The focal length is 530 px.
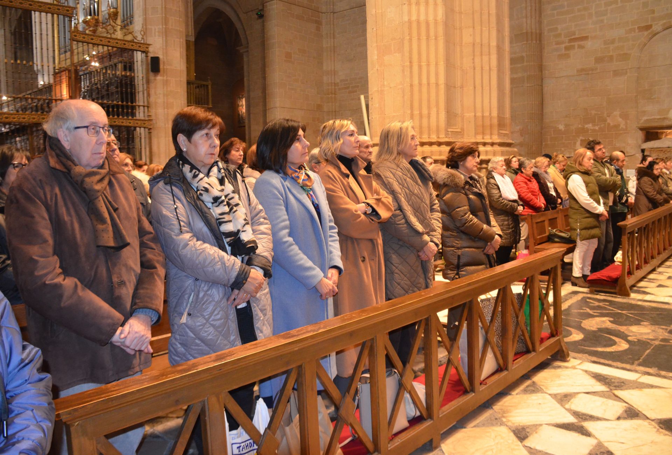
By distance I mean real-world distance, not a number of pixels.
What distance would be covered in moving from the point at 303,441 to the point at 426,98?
18.2 ft

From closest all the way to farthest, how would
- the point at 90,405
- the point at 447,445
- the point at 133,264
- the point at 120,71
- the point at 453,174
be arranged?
1. the point at 90,405
2. the point at 133,264
3. the point at 447,445
4. the point at 453,174
5. the point at 120,71

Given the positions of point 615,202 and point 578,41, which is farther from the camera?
point 578,41

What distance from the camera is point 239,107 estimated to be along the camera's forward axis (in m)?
19.2

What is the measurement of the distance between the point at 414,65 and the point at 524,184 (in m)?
2.01

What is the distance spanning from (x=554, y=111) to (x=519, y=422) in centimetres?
1217

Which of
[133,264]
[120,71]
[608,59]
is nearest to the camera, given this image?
[133,264]

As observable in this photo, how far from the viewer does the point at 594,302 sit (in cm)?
532

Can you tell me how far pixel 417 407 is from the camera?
2541 mm

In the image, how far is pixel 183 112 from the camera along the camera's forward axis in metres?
2.35

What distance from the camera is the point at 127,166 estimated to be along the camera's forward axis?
15.5ft

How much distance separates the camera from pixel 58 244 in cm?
190

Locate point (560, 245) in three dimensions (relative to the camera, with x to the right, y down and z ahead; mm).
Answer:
(2446, 200, 5777)

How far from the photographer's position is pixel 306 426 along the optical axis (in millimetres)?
1938

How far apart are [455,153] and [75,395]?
334cm

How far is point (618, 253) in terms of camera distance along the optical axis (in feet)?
26.0

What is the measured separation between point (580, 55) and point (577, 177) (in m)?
8.60

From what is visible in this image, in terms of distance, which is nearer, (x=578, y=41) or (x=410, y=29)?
(x=410, y=29)

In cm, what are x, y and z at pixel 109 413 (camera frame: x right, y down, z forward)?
(-60, 49, 140)

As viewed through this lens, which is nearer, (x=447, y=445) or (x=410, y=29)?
(x=447, y=445)

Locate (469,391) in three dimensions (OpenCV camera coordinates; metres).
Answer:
(0.73, 0.89, 2.89)

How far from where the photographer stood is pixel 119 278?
2.01 metres

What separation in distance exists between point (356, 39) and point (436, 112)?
8022mm
